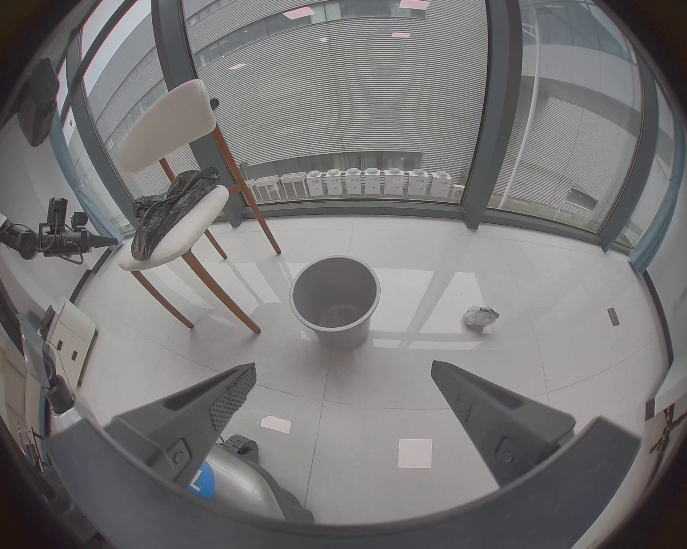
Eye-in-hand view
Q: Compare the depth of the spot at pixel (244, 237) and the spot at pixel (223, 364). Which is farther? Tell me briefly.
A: The spot at pixel (244, 237) lies farther out.
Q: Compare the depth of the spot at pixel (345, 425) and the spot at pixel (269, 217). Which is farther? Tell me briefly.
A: The spot at pixel (269, 217) lies farther out.
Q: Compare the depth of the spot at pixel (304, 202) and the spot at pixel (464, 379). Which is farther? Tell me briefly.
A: The spot at pixel (304, 202) lies farther out.
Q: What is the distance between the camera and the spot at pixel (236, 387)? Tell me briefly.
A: I'd say 7.1 cm.
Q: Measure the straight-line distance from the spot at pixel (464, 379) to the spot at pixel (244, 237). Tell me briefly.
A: approx 119.3 cm
